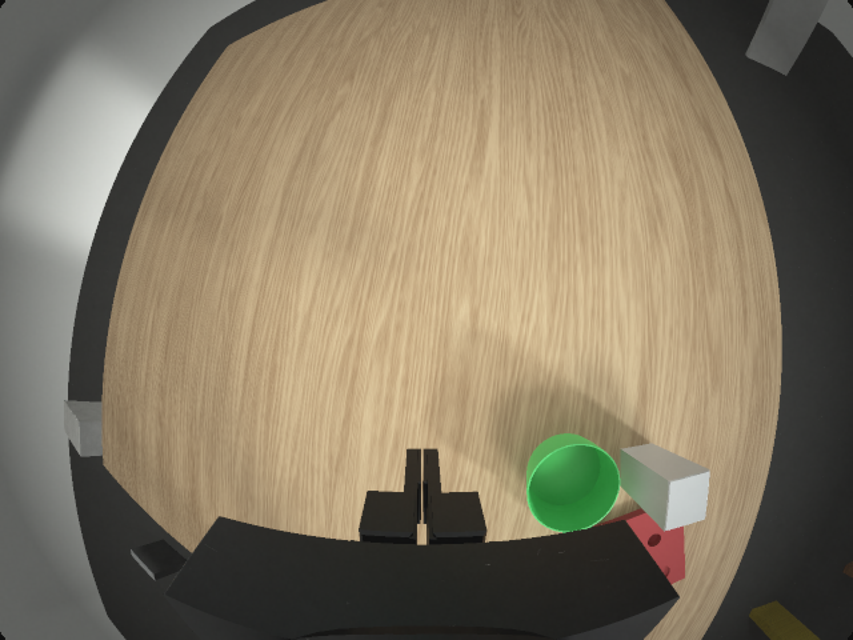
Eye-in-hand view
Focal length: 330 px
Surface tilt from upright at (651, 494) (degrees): 0 degrees
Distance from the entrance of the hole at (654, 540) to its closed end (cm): 0.9 centimeters
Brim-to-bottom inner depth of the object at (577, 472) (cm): 5.3 centimeters
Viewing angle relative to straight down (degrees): 18 degrees
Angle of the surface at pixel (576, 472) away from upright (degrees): 90 degrees
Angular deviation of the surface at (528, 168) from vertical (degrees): 90 degrees
